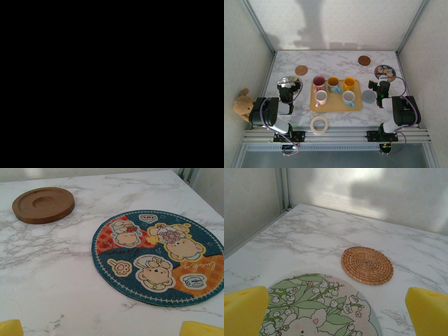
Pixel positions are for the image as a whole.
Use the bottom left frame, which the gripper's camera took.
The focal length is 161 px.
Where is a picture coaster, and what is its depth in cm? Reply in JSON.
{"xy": [161, 255], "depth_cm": 21.2}
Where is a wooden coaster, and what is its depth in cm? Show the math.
Position in the image: (44, 204)
Opposite edges: (13, 211), (74, 199)
Size in pixels = sqrt((74 - 13)^2 + (211 - 199)^2) = 62 px
Real size ≈ 10.6 cm
Depth = focal length * real size / size in pixels = 161 * 10.6 / 62 = 27.5 cm
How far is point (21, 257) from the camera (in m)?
0.217
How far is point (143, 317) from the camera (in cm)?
16.2
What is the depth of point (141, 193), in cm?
32.2
